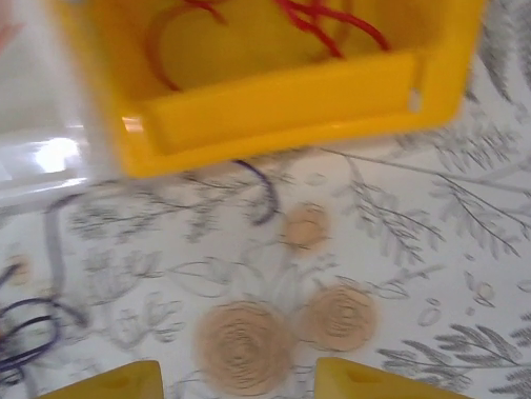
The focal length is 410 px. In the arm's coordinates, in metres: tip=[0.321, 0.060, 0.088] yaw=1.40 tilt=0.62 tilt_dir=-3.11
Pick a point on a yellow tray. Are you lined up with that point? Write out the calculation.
Yellow tray: at (259, 93)
Where the gripper would land if lowered vertically: (263, 340)
Gap right in the picture ≈ 0.004 m
Gap up in the picture ≈ 0.083 m
Picture right, in the arm's axes = (cos(yaw), sin(yaw)) = (cos(1.40), sin(1.40)) = (0.170, 0.985)
Picture up, in the arm's axes = (-sin(yaw), cos(yaw)) = (-0.985, 0.170)
Move = gap right × picture right + gap up × picture up = 0.004 × (0.170, 0.985) + 0.083 × (-0.985, 0.170) = (-0.081, 0.018) m
Goal = tip + move = (0.321, 0.060) + (-0.081, 0.018) = (0.240, 0.078) m
Length of the move = √((-0.081)² + 0.018²) = 0.083 m
Lined up (within 0.02 m)? 0.083 ≥ 0.02, so no
